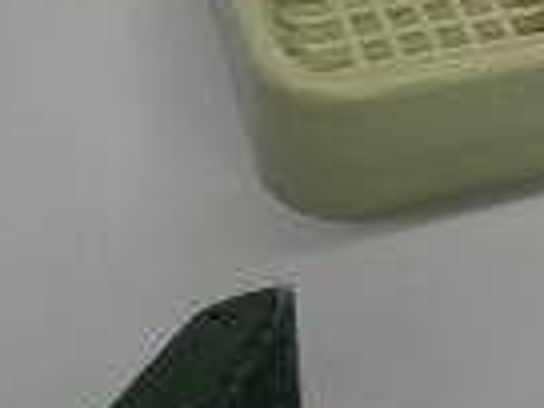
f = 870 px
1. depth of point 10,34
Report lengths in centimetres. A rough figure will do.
24 centimetres
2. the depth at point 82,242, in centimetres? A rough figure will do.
19 centimetres
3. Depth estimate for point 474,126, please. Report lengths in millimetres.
174 millimetres
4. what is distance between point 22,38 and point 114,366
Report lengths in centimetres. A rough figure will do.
10 centimetres
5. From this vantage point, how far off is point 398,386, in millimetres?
158 millimetres
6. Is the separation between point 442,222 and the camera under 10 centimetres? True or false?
False
